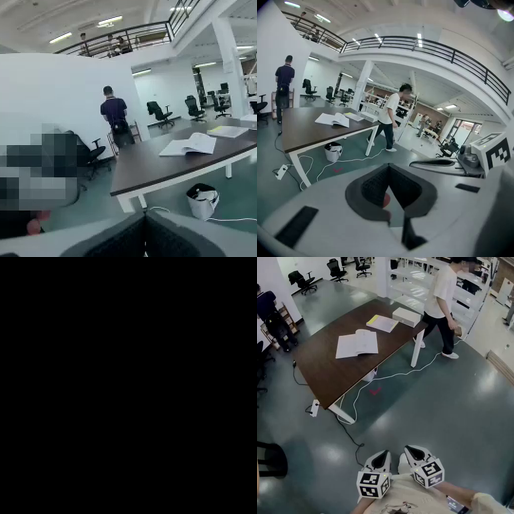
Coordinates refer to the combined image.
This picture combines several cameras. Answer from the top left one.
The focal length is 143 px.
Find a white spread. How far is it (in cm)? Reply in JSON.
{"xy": [190, 144], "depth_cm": 86.8}
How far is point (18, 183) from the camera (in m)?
0.084
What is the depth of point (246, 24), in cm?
253.3
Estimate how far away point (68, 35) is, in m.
4.408
